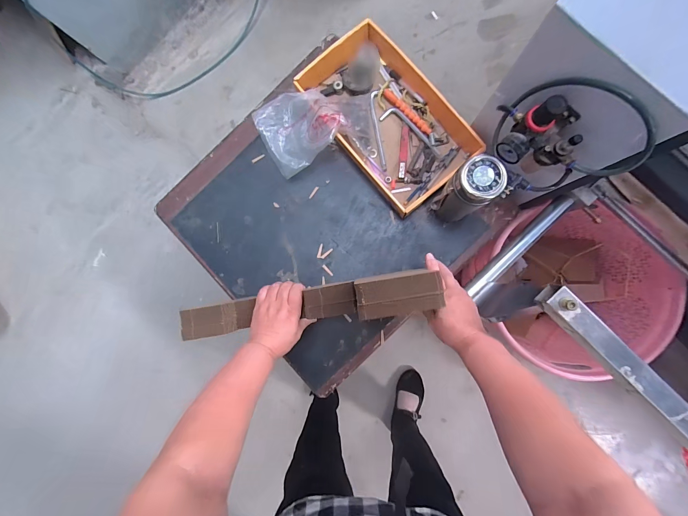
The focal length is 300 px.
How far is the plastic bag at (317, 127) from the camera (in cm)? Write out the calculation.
Endpoints: (261, 138), (369, 97)
Actual size ~ 24.8 cm
Size in the image = sqrt((369 - 261)**2 + (138 - 97)**2) = 116 px
Distance = focal length * actual size / size in the image = 300 * 24.8 / 116 = 64.1 cm
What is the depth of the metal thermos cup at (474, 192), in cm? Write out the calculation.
Endpoints: (433, 212), (503, 164)
Actual size ~ 15.2 cm
Size in the image = sqrt((503 - 433)**2 + (212 - 164)**2) = 85 px
Distance = focal length * actual size / size in the image = 300 * 15.2 / 85 = 53.6 cm
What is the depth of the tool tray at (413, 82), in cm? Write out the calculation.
Endpoints: (330, 45), (446, 183)
Actual size ~ 37.9 cm
Size in the image = sqrt((446 - 330)**2 + (183 - 45)**2) = 180 px
Distance = focal length * actual size / size in the image = 300 * 37.9 / 180 = 63.2 cm
